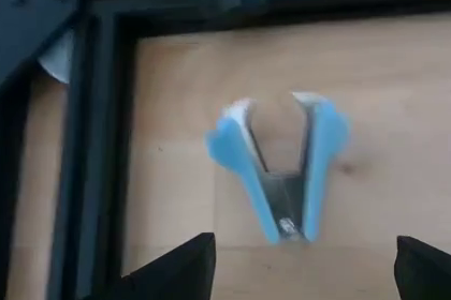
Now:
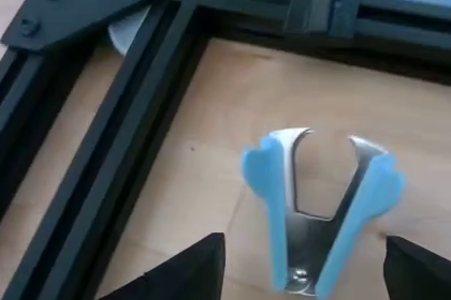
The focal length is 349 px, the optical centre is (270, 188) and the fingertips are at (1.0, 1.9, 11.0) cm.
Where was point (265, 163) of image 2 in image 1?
[227, 141]
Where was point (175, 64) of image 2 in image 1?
[116, 77]
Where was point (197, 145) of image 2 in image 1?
[162, 144]
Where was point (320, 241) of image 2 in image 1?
[295, 192]
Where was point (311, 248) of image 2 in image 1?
[290, 200]
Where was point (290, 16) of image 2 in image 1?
[205, 0]
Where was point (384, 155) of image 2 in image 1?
[325, 102]
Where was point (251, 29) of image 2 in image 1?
[175, 20]
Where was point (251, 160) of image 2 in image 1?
[214, 143]
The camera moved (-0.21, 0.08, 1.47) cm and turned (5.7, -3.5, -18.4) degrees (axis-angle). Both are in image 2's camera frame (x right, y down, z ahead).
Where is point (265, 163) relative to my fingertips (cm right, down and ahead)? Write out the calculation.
In image 1: (227, 141)
Lens distortion: small
Corrected for the turn = (227, 141) rotated by (-5.7, 3.5, 18.4) degrees = (260, 168)
Shift in x = 260 - 265 = -5 px, too small to triangulate
Depth by eye: about 10.8 cm
Right of the camera = (x - centre x) * depth / focal length = (265 - 270) * 10.8 / 349 = -0.2 cm
Down from the camera = (y - centre y) * depth / focal length = (163 - 188) * 10.8 / 349 = -0.8 cm
Offset = (right, down, depth) - fingertips = (-0.2, -0.8, 10.8) - (1.0, 1.9, 11.0) = (-1.2, -2.7, -0.2) cm
Would closing now pinch that exact spot? no
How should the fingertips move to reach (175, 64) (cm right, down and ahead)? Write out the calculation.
In image 1: (116, 77)
Lens distortion: small, but the parallax is too slight for a reliable depth
Depth by eye: about 14.0 cm
Right of the camera = (x - centre x) * depth / focal length = (175 - 270) * 14.0 / 349 = -3.8 cm
Down from the camera = (y - centre y) * depth / focal length = (64 - 188) * 14.0 / 349 = -5.0 cm
Offset = (right, down, depth) - fingertips = (-3.8, -5.0, 14.0) - (1.0, 1.9, 11.0) = (-4.8, -6.9, 3.0) cm
Would closing now pinch that exact spot? no
